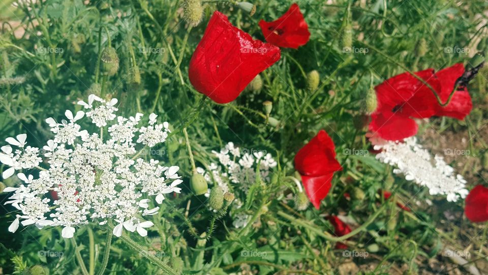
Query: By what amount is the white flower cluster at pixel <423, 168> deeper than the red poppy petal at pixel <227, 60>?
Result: by 11.5 centimetres
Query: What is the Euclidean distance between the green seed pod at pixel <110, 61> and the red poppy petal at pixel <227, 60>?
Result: They're about 8.4 centimetres apart.
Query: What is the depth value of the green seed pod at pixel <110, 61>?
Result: It's about 50.1 centimetres away.
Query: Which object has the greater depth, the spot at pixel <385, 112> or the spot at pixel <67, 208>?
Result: The spot at pixel <385, 112>, it's more distant.
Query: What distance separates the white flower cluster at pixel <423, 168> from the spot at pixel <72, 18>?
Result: That's roughly 28.5 centimetres.
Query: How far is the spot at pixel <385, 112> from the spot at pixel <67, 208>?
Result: They're about 25.8 centimetres apart.
